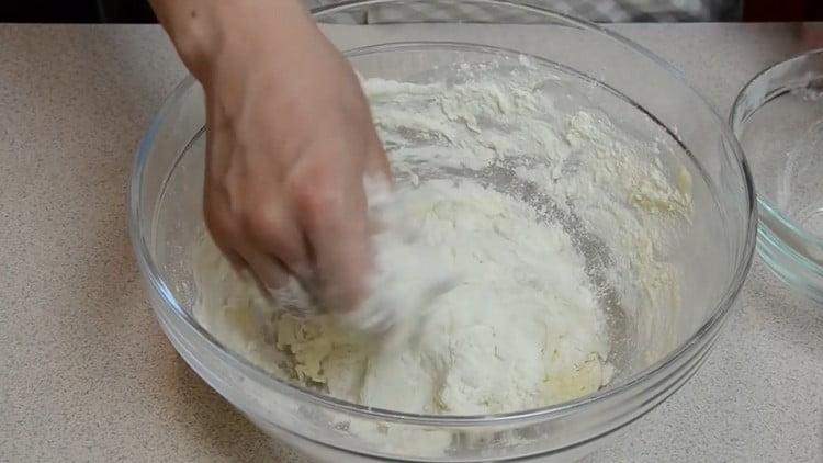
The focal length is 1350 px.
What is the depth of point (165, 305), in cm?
61.0
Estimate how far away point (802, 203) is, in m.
0.854
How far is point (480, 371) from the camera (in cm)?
70.0
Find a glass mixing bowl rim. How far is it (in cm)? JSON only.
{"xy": [418, 417], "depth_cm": 57.3}
